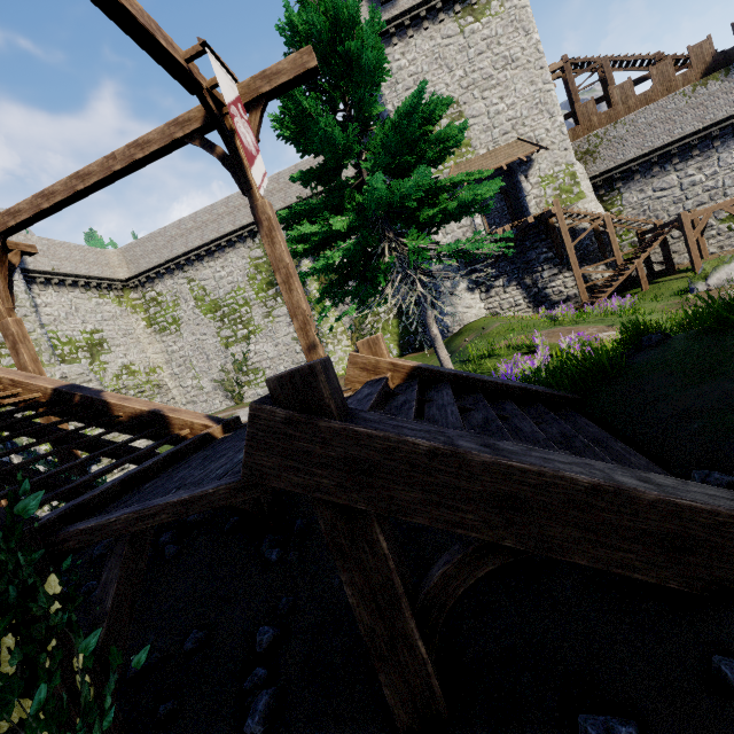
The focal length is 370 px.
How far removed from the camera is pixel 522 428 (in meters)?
3.71

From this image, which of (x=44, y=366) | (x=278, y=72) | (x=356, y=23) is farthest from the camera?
(x=44, y=366)

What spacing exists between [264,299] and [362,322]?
8429 millimetres

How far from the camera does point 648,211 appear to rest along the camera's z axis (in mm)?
23844

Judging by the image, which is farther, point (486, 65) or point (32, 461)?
point (486, 65)

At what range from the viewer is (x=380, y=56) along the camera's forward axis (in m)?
7.48

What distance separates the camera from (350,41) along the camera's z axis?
745 cm

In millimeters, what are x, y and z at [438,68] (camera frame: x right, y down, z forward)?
(4480, -18673, 22938)

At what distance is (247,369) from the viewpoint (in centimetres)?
3112

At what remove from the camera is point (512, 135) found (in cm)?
2283

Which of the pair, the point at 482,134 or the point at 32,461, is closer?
the point at 32,461

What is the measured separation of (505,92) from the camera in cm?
2255

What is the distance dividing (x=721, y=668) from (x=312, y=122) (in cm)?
887

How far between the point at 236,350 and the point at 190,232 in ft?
33.1

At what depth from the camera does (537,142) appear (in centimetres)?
2266

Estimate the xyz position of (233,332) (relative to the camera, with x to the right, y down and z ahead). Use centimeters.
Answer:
(-1122, -294, 3083)

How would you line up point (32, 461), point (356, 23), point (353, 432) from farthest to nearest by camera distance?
point (356, 23)
point (32, 461)
point (353, 432)

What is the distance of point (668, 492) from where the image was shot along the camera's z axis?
2.01 metres

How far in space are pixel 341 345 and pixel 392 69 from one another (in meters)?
18.4

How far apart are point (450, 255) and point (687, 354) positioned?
499 centimetres

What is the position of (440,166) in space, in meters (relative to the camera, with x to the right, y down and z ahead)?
(4.78, -12.93, 23.72)

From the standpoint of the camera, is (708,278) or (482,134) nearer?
(708,278)

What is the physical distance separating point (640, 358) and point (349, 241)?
5.64 meters
